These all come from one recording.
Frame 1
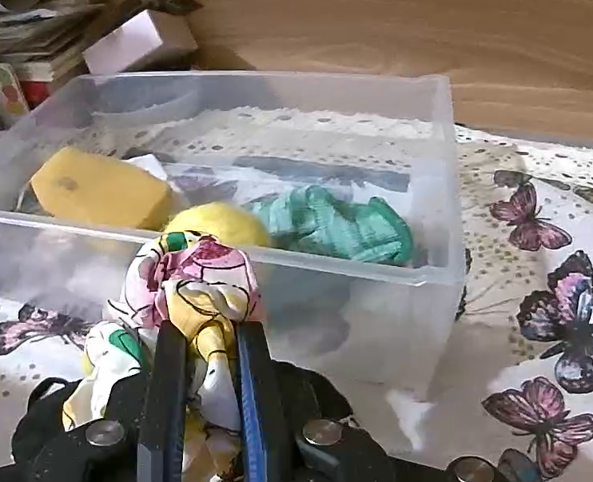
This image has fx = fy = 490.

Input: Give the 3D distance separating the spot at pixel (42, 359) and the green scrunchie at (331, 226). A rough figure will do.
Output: approximately 161 mm
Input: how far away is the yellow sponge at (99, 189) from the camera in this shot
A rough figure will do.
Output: approximately 224 mm
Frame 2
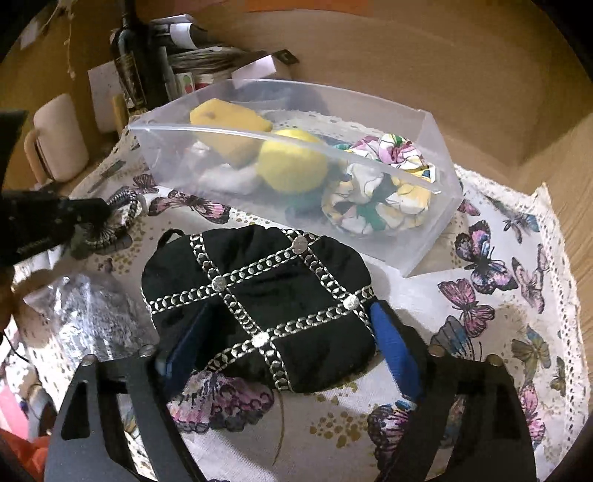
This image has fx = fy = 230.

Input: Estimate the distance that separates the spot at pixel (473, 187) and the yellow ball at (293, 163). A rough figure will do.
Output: approximately 247 mm
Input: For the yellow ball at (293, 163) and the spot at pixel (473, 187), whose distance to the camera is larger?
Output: the spot at pixel (473, 187)
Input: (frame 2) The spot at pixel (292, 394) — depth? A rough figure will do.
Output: approximately 98 mm
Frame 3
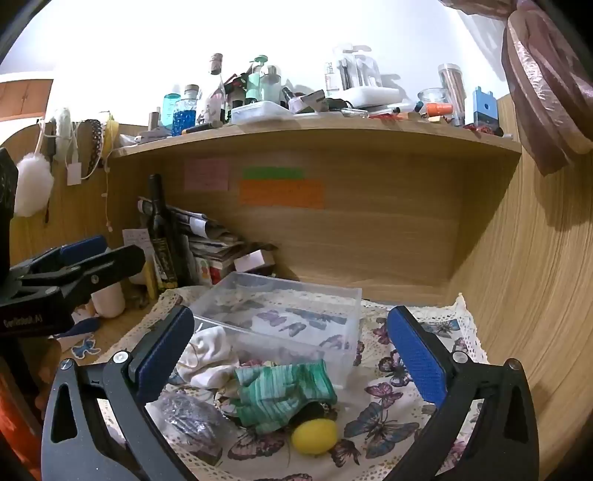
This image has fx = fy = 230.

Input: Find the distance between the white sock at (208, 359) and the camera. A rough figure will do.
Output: approximately 250 mm
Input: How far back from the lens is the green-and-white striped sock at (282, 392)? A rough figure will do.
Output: approximately 199 mm
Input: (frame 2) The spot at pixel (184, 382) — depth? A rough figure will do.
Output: approximately 70 mm
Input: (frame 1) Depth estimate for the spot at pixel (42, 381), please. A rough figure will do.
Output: approximately 209 mm
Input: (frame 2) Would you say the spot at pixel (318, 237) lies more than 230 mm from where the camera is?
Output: no
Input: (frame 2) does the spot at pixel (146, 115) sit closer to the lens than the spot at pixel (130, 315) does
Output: no
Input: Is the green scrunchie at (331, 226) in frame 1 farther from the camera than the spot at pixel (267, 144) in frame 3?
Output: no
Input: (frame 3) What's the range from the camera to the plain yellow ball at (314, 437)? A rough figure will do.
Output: approximately 164 mm
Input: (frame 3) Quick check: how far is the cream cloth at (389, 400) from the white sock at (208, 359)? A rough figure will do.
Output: approximately 246 mm
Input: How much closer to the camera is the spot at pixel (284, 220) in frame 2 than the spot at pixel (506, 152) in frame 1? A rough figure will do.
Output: 163 mm
